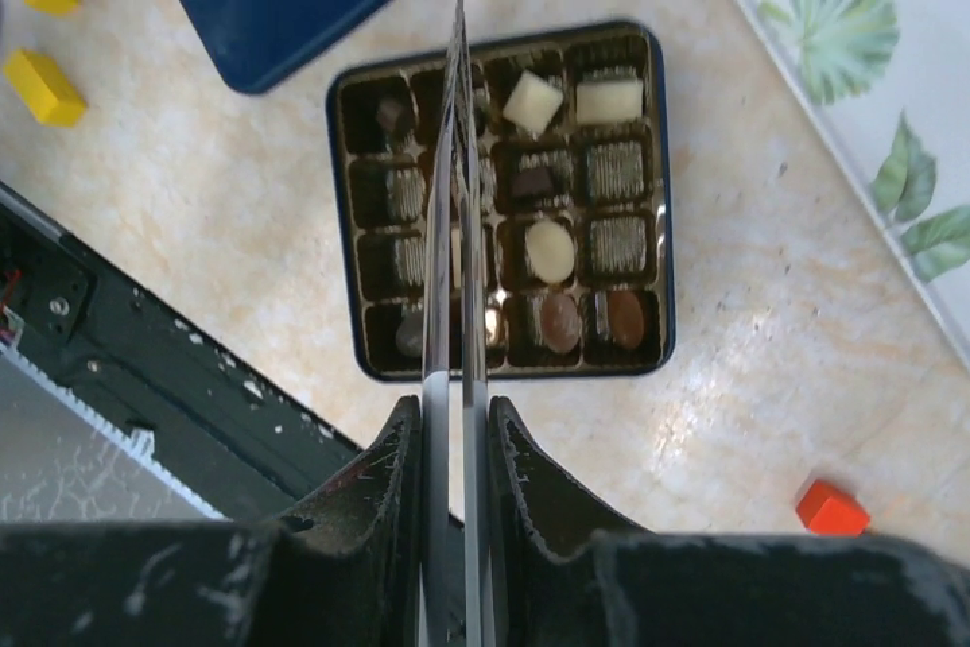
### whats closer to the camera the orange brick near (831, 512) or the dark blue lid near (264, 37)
Pretty sure it's the orange brick.

